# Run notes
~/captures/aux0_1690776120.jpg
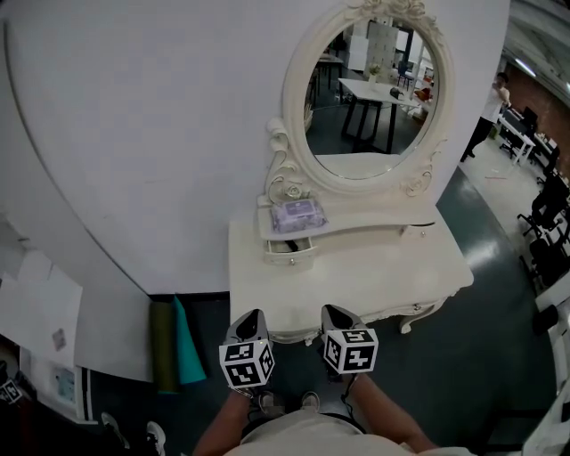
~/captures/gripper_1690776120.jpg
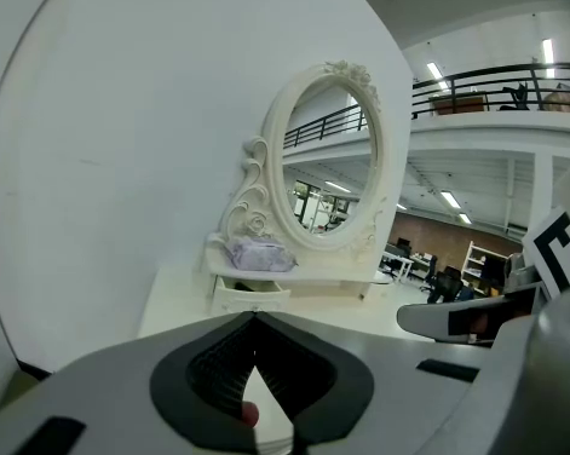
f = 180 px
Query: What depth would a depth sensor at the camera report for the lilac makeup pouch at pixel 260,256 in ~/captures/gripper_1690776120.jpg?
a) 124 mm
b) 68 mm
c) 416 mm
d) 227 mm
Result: c
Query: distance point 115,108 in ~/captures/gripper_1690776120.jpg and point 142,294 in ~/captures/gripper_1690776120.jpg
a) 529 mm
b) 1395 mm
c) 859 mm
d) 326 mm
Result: a
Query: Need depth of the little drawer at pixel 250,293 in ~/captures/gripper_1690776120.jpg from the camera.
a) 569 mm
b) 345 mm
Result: b
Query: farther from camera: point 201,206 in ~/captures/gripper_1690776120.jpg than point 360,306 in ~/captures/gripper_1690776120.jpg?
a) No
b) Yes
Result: a
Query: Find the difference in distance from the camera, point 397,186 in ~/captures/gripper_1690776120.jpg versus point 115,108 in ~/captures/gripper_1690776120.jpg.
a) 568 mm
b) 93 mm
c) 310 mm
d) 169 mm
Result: a
